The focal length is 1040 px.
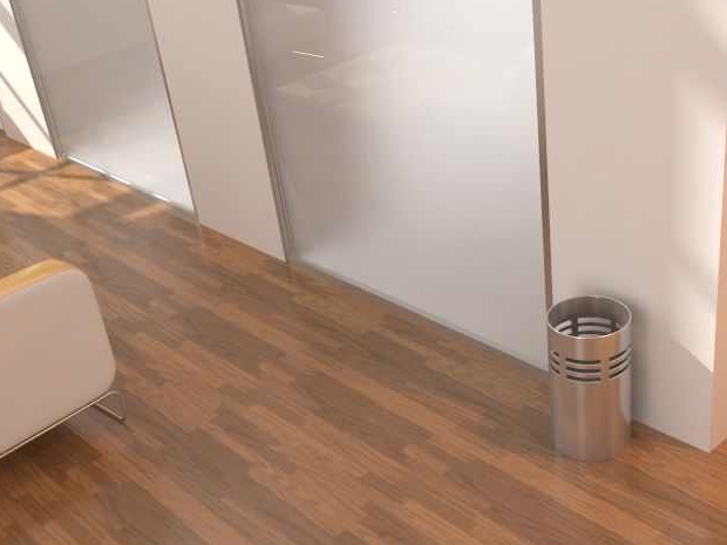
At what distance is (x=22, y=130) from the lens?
646 centimetres

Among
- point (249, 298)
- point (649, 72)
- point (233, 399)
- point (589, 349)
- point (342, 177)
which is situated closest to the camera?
point (649, 72)

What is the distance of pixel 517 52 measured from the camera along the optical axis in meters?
3.11

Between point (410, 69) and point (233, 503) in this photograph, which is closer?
point (233, 503)

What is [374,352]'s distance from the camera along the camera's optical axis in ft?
12.7

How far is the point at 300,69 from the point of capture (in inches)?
157

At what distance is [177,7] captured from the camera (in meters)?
4.47

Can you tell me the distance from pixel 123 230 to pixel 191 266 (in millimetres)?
635

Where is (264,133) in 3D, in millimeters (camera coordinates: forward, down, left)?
(4357, -576, 409)

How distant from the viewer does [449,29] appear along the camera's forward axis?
3296mm

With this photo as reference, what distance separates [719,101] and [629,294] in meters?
0.71

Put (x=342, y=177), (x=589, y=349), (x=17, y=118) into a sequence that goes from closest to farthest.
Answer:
(x=589, y=349), (x=342, y=177), (x=17, y=118)

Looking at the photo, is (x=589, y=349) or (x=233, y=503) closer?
(x=589, y=349)

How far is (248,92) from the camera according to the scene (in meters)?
4.31

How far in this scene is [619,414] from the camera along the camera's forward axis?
310 centimetres

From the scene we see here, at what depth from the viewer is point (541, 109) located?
3114 mm

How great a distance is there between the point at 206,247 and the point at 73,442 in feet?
4.82

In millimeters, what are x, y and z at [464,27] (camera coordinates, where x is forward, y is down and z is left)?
(3239, -752, -313)

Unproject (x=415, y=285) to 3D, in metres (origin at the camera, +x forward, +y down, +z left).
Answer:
(3.98, 0.05, -0.20)

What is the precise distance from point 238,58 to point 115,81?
1.23 m

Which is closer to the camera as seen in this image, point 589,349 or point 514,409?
point 589,349

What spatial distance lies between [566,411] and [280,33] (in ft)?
6.05

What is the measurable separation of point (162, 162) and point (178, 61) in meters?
0.72
